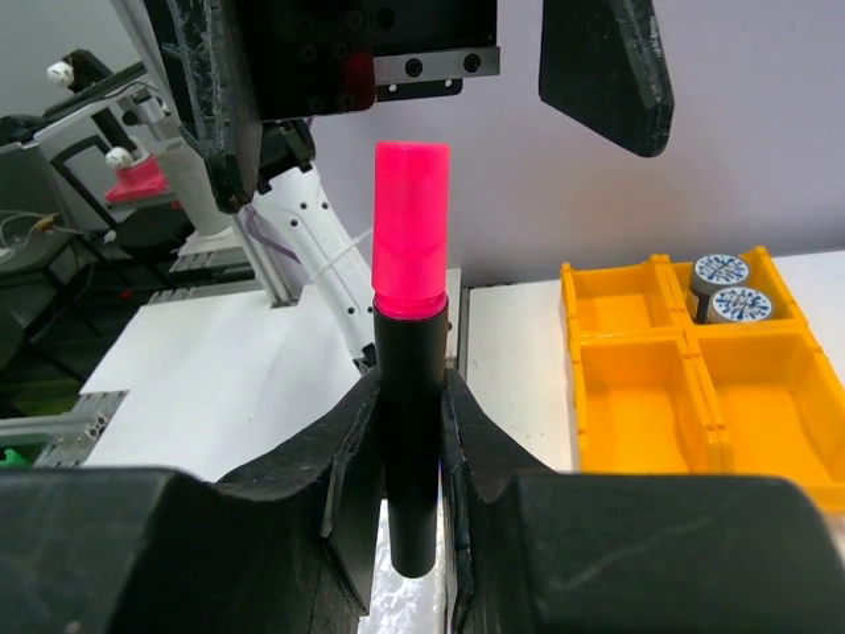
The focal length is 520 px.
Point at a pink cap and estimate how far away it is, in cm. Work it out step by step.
Pixel: (412, 171)
Endpoints: (409, 318), (412, 143)
Apparent size = √((412 - 409)² + (318 - 143)²) = 175 px
Actual size ≈ 3.5 cm
Depth = focal length · actual size / apparent size = 520 · 3.5 / 175 = 10.4 cm
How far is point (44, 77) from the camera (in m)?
1.918
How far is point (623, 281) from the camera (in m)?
0.709
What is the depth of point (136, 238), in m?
1.581
